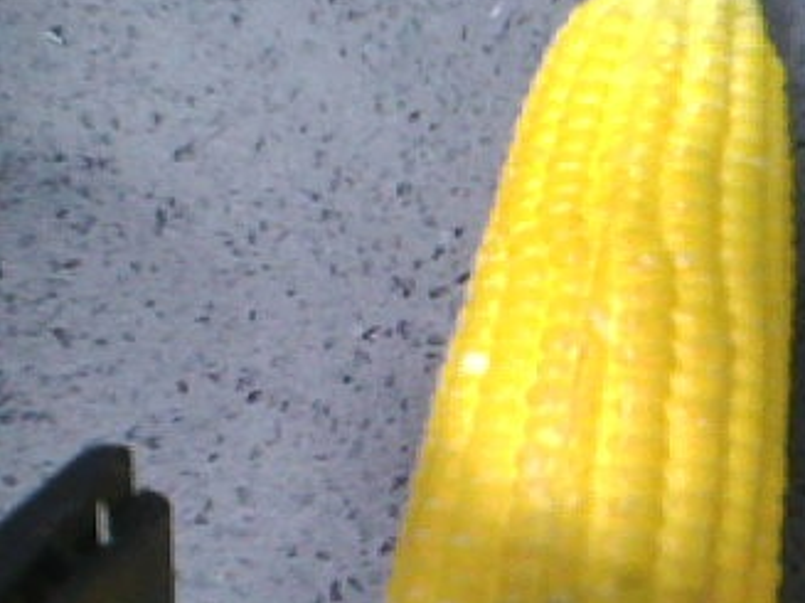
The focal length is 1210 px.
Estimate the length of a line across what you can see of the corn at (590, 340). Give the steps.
Physical size: about 4.5 cm
Endpoints: (456, 330), (785, 356)
Apparent size = sqrt((785 - 456)^2 + (356 - 330)^2) = 330 px
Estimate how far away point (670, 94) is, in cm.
17.4
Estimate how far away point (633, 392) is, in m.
0.16
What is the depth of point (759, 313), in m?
0.17
